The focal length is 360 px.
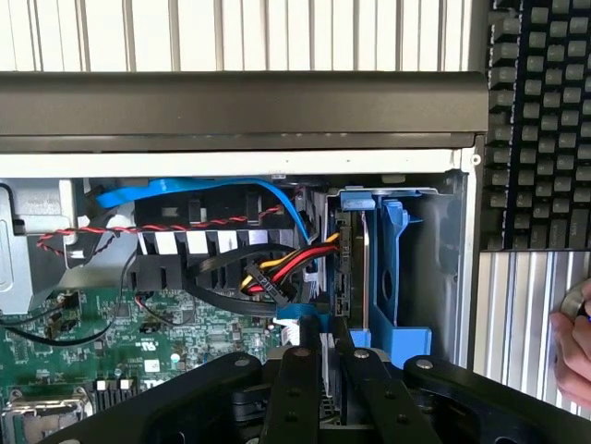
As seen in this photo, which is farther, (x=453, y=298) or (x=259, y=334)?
(x=259, y=334)

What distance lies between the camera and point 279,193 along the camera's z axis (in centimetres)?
22.2

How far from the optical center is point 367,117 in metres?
0.167

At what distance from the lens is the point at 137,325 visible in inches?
13.11

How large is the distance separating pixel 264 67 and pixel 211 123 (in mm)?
195

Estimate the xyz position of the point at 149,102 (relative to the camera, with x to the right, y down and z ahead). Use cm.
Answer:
(-6.6, -5.6, 16.2)

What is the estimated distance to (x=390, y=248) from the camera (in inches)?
8.89

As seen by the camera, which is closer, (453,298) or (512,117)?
(453,298)

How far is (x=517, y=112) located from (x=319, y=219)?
22.5cm

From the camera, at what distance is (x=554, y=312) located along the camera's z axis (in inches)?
14.85

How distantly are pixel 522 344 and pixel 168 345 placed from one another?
36.1cm

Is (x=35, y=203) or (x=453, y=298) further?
(x=35, y=203)

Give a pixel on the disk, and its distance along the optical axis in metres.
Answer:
(355,267), 0.195 metres

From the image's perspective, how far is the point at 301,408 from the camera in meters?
0.077

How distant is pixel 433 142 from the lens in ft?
0.562

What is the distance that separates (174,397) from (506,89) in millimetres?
352

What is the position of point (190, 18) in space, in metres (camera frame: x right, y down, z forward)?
(-0.094, -0.186, 0.323)

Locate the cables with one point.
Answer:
[279,275]

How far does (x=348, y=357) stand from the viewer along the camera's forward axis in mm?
107
